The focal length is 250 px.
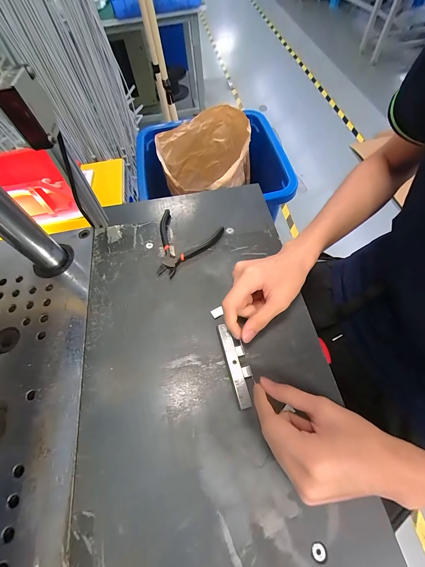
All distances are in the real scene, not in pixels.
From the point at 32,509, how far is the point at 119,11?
2015 millimetres

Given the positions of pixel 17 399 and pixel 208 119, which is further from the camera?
pixel 208 119

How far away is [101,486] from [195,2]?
2.102 meters

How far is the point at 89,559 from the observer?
0.736 ft

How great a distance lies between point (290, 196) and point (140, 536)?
72.7cm

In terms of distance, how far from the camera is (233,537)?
0.755ft

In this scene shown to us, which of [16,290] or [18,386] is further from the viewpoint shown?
[16,290]

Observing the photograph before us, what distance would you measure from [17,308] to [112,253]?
0.501 ft

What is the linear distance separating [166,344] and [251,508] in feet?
0.612

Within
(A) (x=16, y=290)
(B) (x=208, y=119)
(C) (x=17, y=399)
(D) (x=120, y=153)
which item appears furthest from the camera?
(D) (x=120, y=153)

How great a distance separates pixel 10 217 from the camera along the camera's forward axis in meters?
0.303

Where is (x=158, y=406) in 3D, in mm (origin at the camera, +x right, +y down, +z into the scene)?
(-63, 142, 285)

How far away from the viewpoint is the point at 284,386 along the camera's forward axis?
25.7 centimetres

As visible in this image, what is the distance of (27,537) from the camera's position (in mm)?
234

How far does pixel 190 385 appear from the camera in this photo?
0.293m

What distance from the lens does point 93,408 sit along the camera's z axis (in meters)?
0.285

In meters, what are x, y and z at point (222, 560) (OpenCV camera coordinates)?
(0.009, 0.250, 0.223)

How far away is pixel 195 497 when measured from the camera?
0.799 feet

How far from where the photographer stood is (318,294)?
50.1 cm

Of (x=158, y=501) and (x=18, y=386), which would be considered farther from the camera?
(x=18, y=386)

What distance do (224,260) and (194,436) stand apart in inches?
9.10

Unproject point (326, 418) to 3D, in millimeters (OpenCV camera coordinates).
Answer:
(103, 122, 224)

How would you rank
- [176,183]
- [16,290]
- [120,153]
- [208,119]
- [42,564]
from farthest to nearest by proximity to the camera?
[120,153], [208,119], [176,183], [16,290], [42,564]
